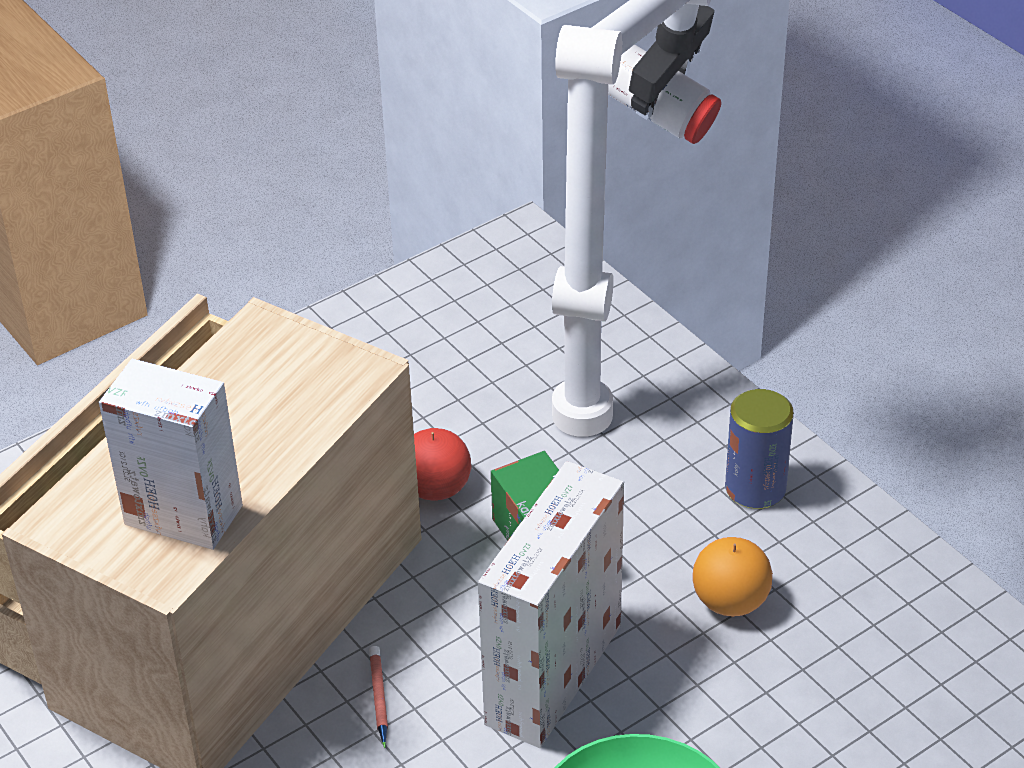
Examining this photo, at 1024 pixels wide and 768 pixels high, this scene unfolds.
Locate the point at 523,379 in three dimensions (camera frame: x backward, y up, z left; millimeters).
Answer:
(-2441, 5, -13)

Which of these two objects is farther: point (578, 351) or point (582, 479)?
point (578, 351)

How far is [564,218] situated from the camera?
3.158m

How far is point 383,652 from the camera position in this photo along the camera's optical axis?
214.8 centimetres

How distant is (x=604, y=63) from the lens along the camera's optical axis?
206.2cm

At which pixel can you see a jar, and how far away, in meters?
[673,103], 2.607 meters

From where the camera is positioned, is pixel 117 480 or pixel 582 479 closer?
pixel 117 480

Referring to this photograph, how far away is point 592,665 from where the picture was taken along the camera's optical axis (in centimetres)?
212.2

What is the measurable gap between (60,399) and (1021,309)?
1.693 metres

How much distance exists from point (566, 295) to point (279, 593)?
46.2cm

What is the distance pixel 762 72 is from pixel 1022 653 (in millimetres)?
1352

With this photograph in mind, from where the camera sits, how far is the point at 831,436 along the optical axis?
11.643ft

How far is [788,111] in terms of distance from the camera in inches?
166.37

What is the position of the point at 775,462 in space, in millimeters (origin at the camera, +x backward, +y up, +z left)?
(-2235, -83, -277)

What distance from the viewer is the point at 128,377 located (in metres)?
1.853

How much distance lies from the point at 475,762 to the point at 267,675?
0.715 feet

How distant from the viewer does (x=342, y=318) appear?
2525 mm

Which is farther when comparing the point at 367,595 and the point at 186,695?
the point at 367,595
